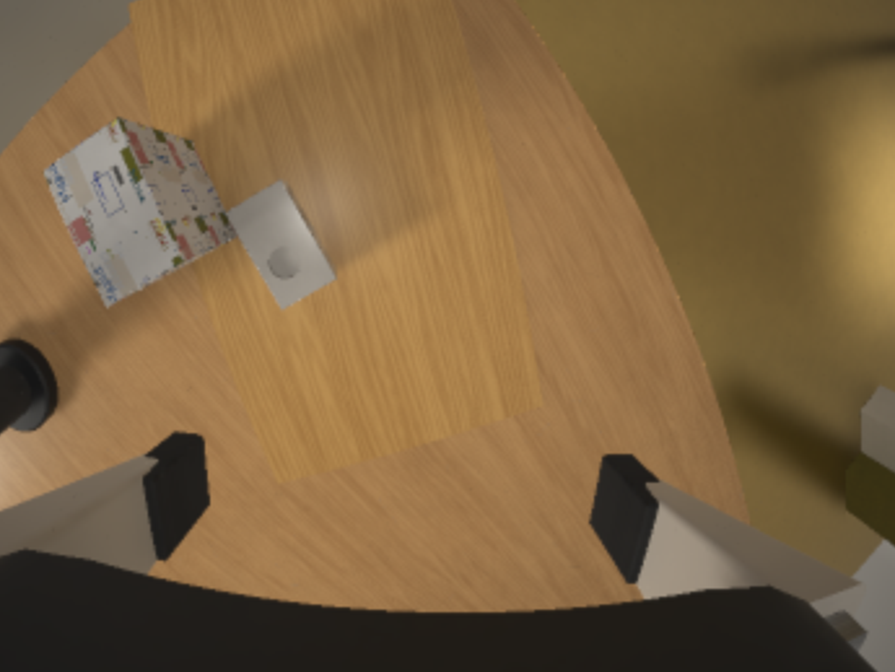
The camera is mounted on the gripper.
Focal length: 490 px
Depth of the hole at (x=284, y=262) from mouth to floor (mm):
6
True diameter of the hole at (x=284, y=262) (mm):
23
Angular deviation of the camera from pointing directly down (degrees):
21
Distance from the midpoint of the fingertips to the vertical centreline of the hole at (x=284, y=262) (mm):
51
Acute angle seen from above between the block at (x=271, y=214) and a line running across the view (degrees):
63
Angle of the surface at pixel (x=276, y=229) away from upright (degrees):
90
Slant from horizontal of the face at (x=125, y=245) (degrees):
0
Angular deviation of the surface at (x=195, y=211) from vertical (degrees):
0
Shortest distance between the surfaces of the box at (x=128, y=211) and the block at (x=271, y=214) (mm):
8
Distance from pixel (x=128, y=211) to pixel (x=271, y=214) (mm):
120
